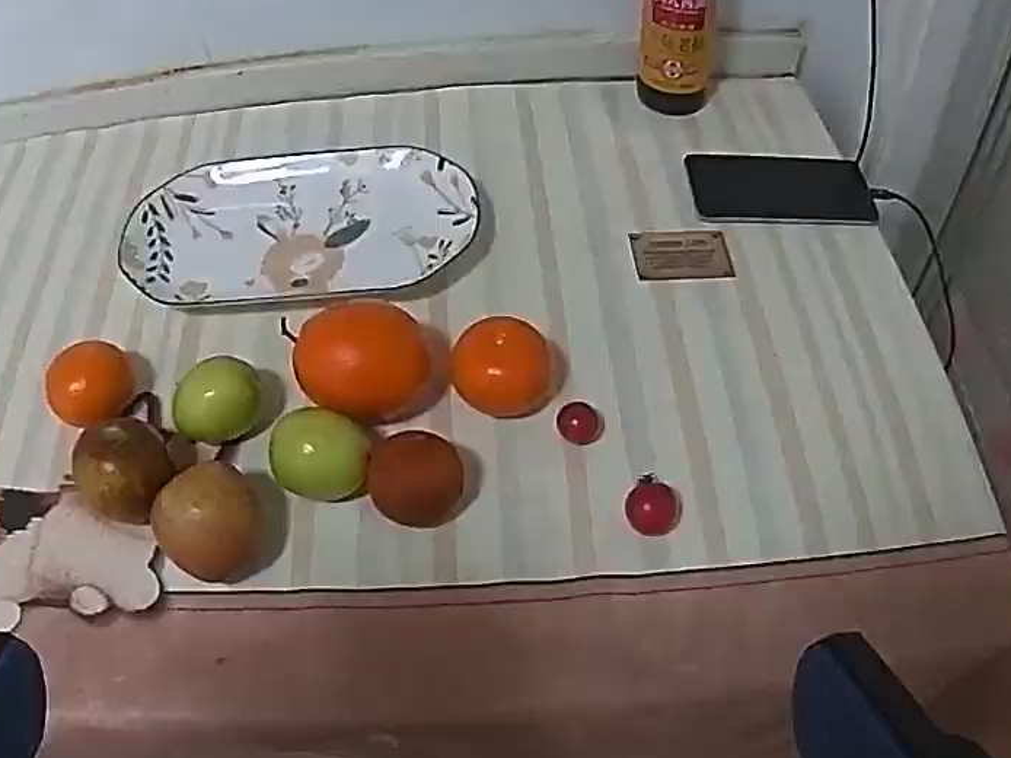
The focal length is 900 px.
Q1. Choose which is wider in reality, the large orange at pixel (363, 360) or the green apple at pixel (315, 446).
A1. the large orange

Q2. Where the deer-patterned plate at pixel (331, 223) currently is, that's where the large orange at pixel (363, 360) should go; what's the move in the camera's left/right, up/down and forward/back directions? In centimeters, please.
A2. left 3.4 centimetres, up 10.8 centimetres and forward 14.5 centimetres

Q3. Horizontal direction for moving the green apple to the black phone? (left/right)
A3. right

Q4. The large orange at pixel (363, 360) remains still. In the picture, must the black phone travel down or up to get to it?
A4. down

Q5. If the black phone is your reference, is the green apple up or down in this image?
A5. down

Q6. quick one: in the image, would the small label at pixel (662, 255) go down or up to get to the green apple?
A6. down

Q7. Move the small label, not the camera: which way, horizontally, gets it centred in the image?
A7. left

